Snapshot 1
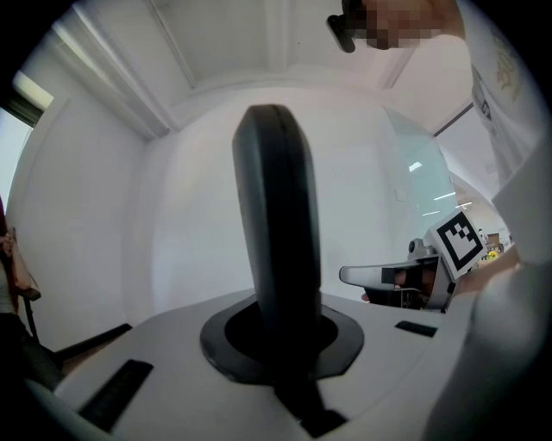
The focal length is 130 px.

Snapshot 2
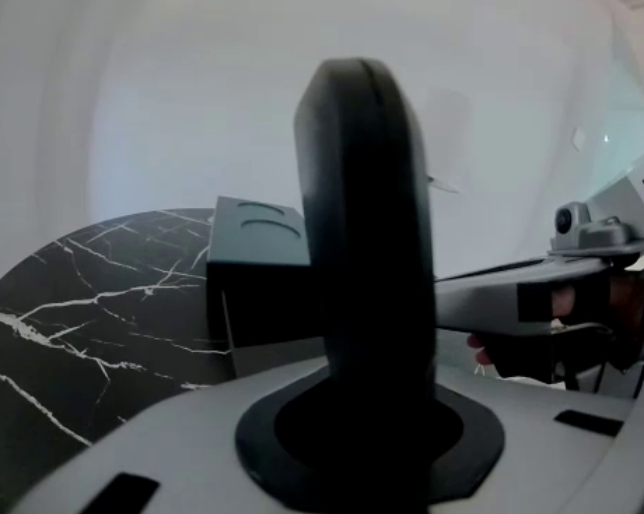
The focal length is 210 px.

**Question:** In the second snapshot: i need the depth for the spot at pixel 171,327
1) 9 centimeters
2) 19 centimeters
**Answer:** 2

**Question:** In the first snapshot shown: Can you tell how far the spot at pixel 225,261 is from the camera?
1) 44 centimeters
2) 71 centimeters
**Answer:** 2

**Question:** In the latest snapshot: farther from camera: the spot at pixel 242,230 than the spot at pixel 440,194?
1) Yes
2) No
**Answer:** 2

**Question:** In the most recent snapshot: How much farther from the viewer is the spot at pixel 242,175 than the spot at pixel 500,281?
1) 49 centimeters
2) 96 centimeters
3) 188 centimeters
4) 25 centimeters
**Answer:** 1

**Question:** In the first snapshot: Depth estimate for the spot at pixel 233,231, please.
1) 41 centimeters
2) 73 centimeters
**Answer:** 2

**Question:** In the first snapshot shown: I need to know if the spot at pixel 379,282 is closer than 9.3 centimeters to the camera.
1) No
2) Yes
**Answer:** 1

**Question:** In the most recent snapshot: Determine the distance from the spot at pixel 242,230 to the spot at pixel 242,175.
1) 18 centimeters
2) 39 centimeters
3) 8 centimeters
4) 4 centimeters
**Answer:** 2

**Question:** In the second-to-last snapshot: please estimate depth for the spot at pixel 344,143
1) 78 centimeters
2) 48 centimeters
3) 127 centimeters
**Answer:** 1

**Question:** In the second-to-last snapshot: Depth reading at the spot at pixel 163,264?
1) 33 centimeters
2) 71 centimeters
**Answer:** 2

